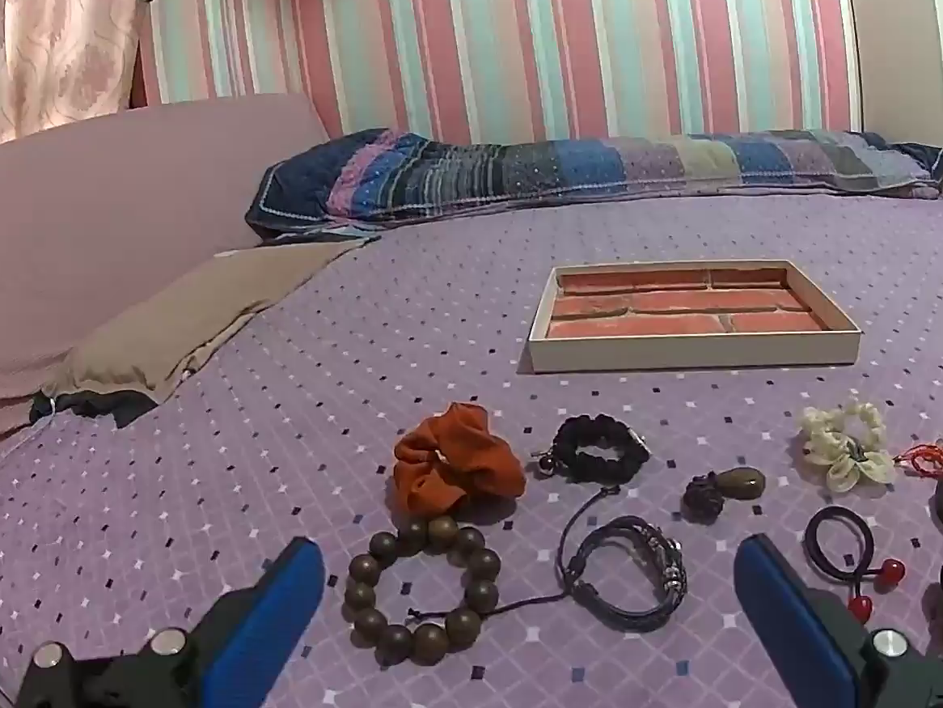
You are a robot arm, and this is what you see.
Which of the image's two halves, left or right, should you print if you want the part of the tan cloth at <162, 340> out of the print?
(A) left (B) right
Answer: (B) right
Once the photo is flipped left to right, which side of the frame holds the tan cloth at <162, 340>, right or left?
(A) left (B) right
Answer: (B) right
